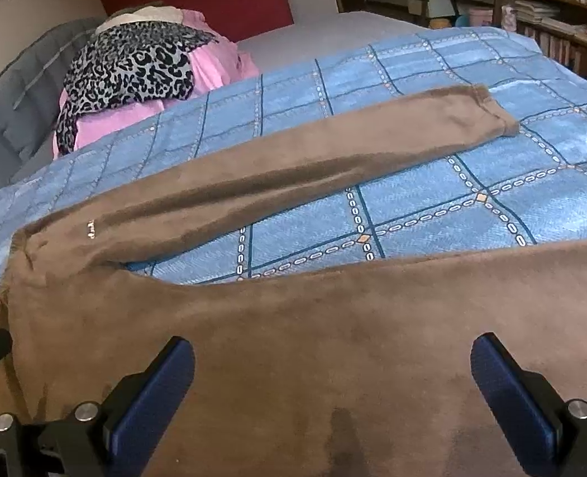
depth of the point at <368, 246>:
31.7 cm.
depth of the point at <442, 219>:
31.1 cm.
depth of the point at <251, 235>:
39.0 cm.
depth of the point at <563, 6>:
131.2 cm.
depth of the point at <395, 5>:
361.3 cm.
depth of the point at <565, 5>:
128.8 cm.
